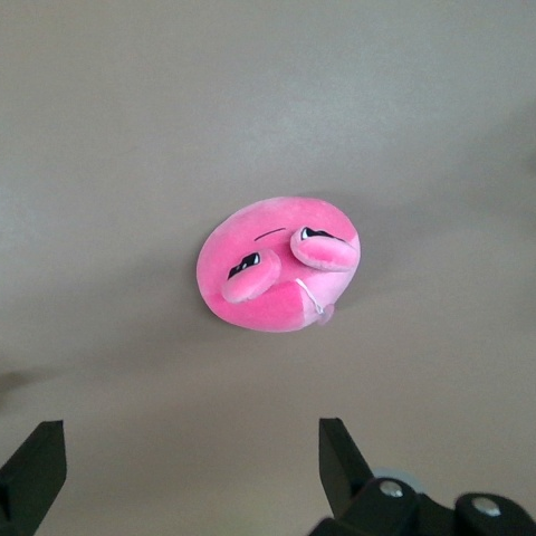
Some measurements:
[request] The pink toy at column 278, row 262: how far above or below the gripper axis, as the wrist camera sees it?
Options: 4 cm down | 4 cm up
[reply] 4 cm up
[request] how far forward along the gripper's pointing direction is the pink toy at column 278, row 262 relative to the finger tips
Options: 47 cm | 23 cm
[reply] 23 cm
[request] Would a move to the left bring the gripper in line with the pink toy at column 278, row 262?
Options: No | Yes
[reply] No
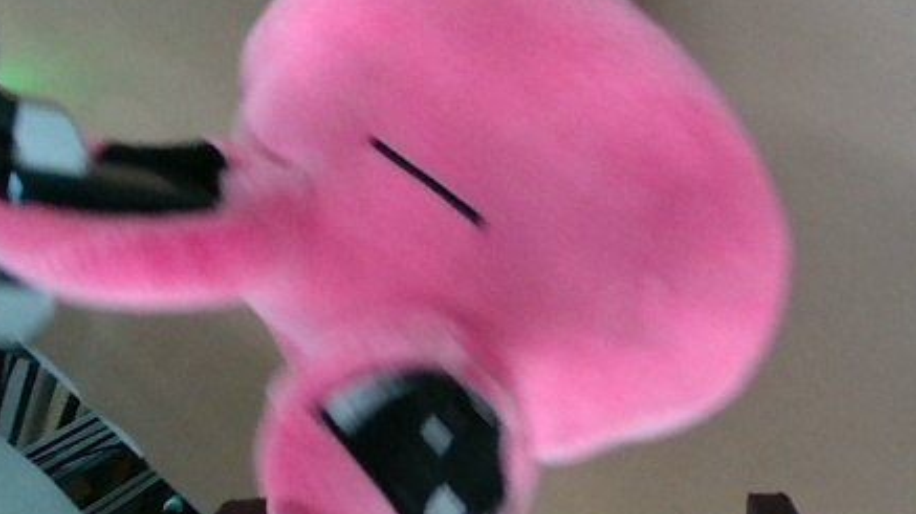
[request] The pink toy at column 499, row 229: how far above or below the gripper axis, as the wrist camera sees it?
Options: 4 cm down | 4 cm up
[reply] 4 cm up
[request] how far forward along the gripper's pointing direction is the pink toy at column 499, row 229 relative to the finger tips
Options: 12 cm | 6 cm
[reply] 12 cm
